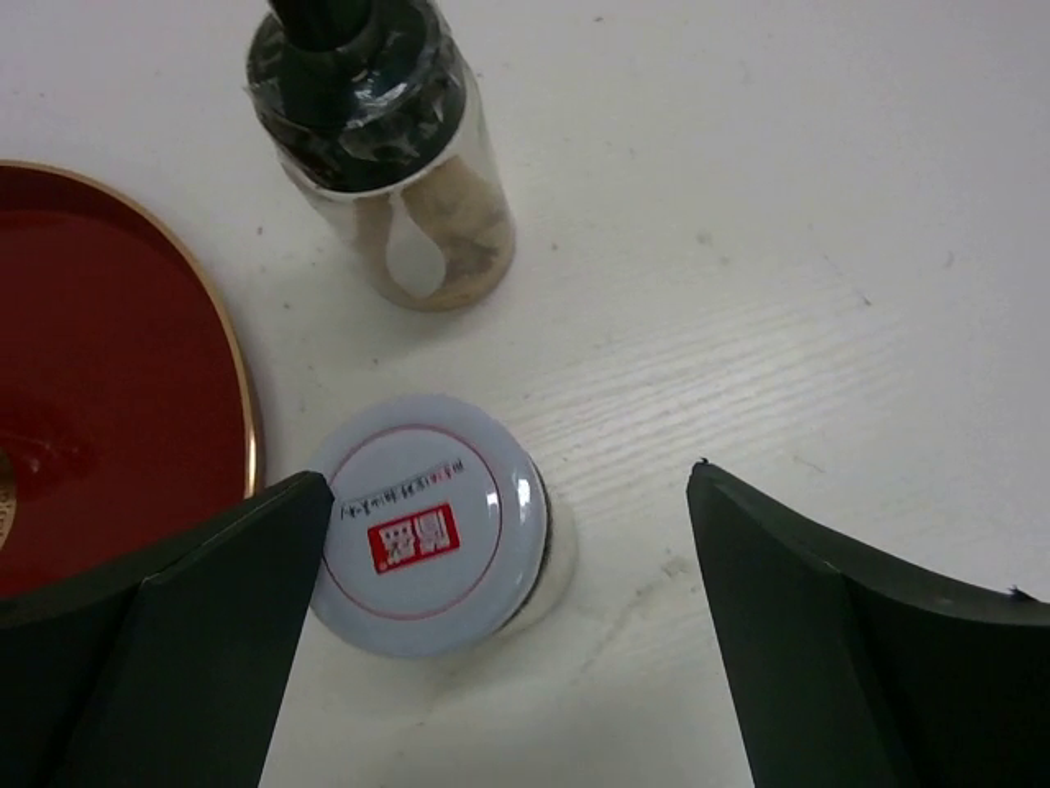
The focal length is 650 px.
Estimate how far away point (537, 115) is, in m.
0.284
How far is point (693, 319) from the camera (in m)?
0.253
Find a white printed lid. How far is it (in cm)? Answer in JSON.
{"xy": [435, 540], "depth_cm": 14.3}
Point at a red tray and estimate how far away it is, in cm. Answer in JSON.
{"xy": [128, 442], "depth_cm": 26.1}
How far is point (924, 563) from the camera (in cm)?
22.1
